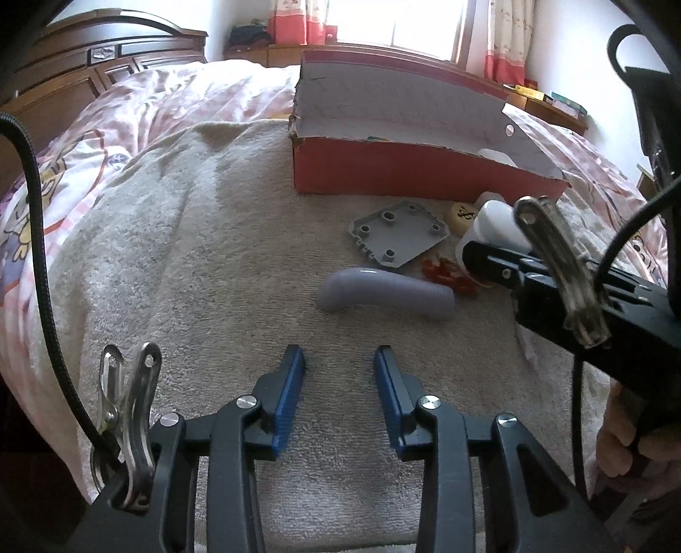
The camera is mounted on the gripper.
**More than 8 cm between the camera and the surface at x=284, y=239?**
yep

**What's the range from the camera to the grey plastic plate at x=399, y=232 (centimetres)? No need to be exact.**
~17 cm

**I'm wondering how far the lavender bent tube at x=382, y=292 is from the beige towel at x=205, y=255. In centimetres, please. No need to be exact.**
~11 cm

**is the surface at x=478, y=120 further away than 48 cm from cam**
nope

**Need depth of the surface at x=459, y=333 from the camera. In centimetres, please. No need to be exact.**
~14 cm

